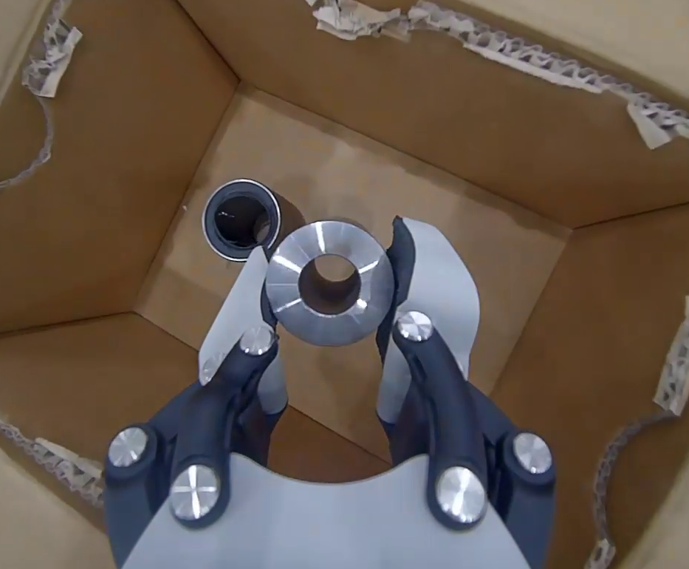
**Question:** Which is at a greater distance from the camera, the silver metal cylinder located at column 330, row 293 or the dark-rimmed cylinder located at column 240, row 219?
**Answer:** Comparing the dark-rimmed cylinder located at column 240, row 219 and the silver metal cylinder located at column 330, row 293, the more distant object is the dark-rimmed cylinder.

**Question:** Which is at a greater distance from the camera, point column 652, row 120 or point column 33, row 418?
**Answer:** Comparing point column 33, row 418 and point column 652, row 120, the more distant object is point column 33, row 418.

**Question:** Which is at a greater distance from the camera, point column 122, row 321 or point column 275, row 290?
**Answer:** Comparing point column 275, row 290 and point column 122, row 321, the more distant object is point column 122, row 321.

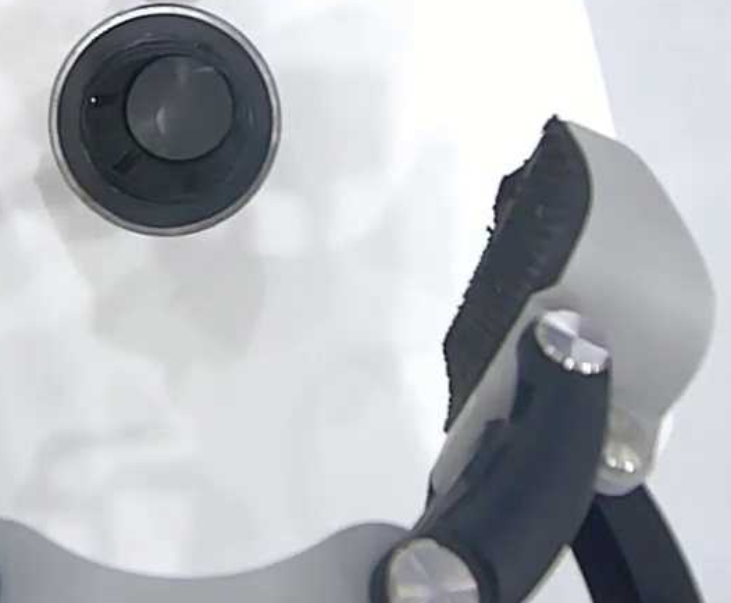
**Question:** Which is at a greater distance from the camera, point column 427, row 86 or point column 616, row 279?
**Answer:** Comparing point column 616, row 279 and point column 427, row 86, the more distant object is point column 427, row 86.

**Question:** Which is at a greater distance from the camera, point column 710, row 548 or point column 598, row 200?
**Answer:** Comparing point column 598, row 200 and point column 710, row 548, the more distant object is point column 710, row 548.

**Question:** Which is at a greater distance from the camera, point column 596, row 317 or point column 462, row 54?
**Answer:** Comparing point column 462, row 54 and point column 596, row 317, the more distant object is point column 462, row 54.

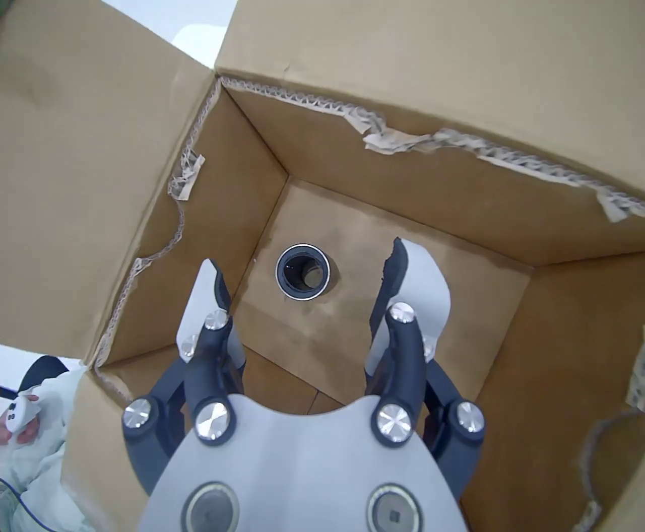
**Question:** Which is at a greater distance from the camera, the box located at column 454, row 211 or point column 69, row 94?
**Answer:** Comparing point column 69, row 94 and the box located at column 454, row 211, the more distant object is the box located at column 454, row 211.

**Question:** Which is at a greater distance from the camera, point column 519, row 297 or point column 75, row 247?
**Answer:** Comparing point column 75, row 247 and point column 519, row 297, the more distant object is point column 519, row 297.

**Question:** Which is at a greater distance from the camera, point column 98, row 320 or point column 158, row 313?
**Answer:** Comparing point column 158, row 313 and point column 98, row 320, the more distant object is point column 158, row 313.

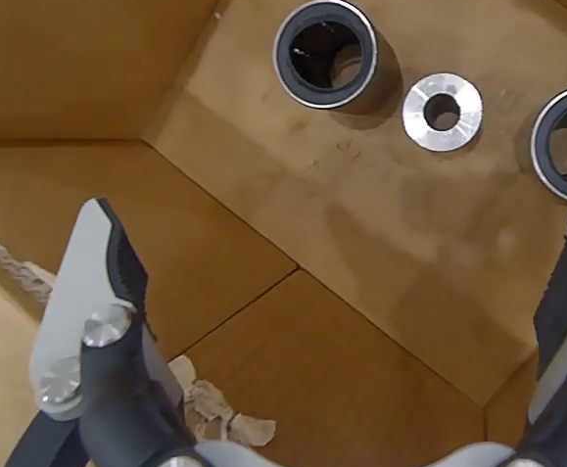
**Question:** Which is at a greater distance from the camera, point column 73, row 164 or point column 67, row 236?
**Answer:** Comparing point column 67, row 236 and point column 73, row 164, the more distant object is point column 73, row 164.

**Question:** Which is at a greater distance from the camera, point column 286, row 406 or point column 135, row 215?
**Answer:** Comparing point column 135, row 215 and point column 286, row 406, the more distant object is point column 135, row 215.

